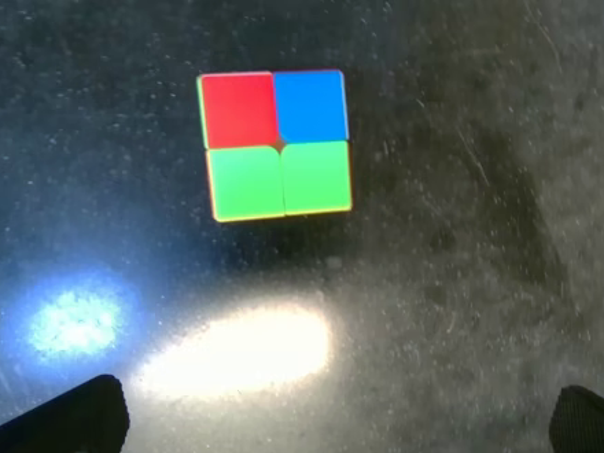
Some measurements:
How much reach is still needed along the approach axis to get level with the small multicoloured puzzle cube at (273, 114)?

3.4in.

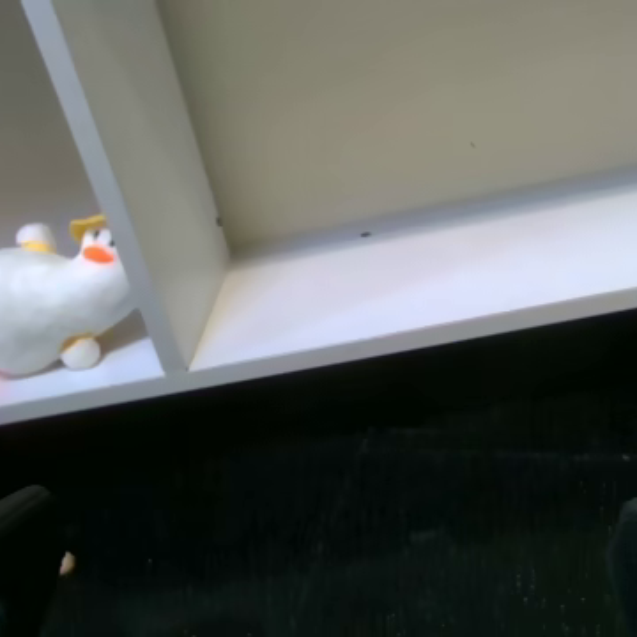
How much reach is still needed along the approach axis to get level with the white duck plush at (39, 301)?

8.8in.

